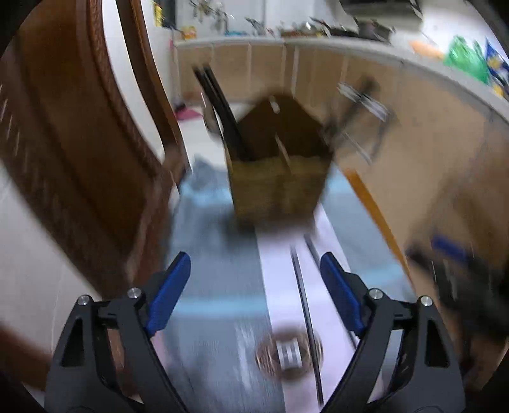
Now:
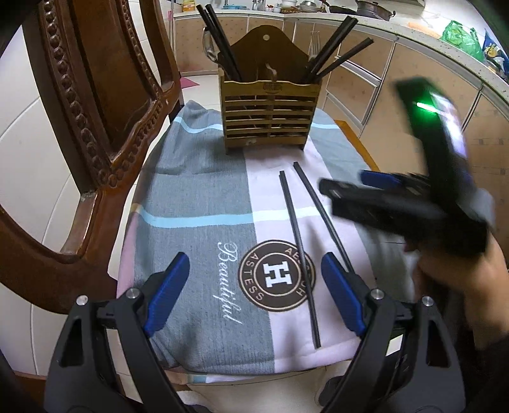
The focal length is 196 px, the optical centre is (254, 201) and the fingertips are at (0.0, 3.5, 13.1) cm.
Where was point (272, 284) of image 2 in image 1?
[283, 358]
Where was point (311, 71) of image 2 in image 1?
[323, 139]
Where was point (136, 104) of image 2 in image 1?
[140, 194]
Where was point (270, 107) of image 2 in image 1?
[281, 188]
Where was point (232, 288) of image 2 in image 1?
[250, 370]
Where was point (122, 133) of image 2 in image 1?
[130, 232]
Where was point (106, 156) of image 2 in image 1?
[119, 268]
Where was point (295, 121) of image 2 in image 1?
[306, 197]
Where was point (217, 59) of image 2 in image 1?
[222, 136]
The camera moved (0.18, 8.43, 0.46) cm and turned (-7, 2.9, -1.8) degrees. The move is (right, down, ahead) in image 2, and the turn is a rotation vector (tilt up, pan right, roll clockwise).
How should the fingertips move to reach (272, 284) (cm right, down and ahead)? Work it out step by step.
In image 1: (283, 358)
Lens distortion: too large to triangulate
Estimated depth: about 18.9 cm
Right of the camera: about 1.8 cm
Down from the camera: about 8.6 cm
From the fingertips = (right, down, depth) - fingertips = (1.8, 8.6, 18.9) - (0.0, 3.5, 13.1) = (1.8, 5.1, 5.8) cm
Between the fingers? no
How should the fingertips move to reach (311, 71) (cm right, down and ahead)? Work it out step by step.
In image 1: (323, 139)
Lens distortion: too large to triangulate
Estimated depth: about 21.9 cm
Right of the camera: about 7.9 cm
Down from the camera: about -18.1 cm
From the fingertips = (right, down, depth) - fingertips = (7.9, -18.1, 21.9) - (0.0, 3.5, 13.1) = (7.9, -21.6, 8.8) cm
Between the fingers? no
